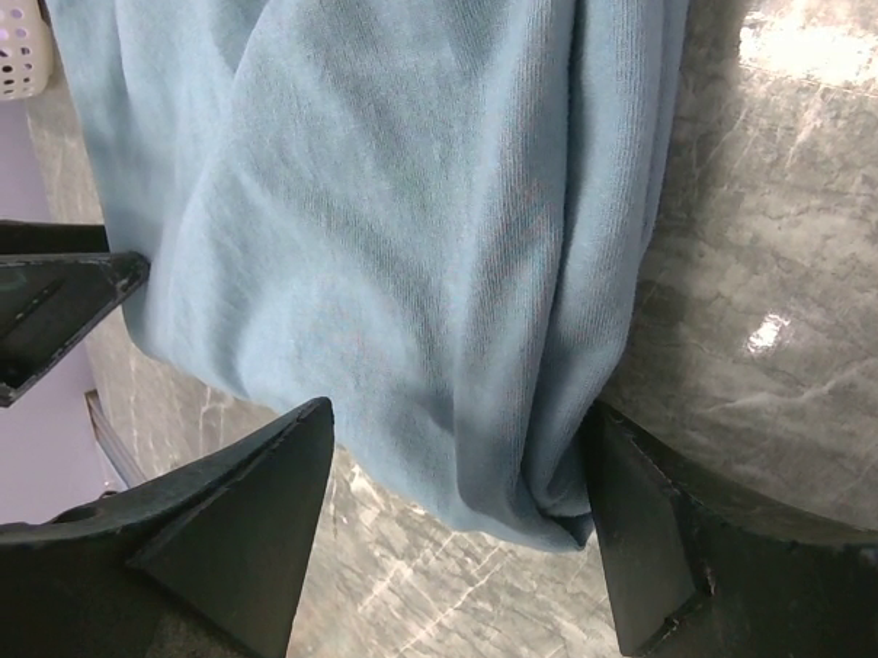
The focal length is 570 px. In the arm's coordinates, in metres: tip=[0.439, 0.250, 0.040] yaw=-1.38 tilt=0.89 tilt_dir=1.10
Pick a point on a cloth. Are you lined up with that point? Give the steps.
Cloth: pixel (388, 198)
Spot straight below the gripper: (457, 410)
Gap right in the picture ≈ -0.028 m
Gap up in the picture ≈ 0.051 m
Picture right, in the arm's axes = (cos(yaw), sin(yaw)) = (cos(-1.38), sin(-1.38)) = (0.190, -0.982)
Picture up, in the arm's axes = (-sin(yaw), cos(yaw)) = (0.982, 0.190)
Move = gap right × picture right + gap up × picture up = -0.028 × (0.190, -0.982) + 0.051 × (0.982, 0.190) = (0.045, 0.037) m
Target = tip + move = (0.439, 0.250) + (0.045, 0.037) = (0.484, 0.287) m
Distance to move = √(0.045² + 0.037²) = 0.058 m
Lined up (within 0.02 m)? 0.058 ≥ 0.02, so no
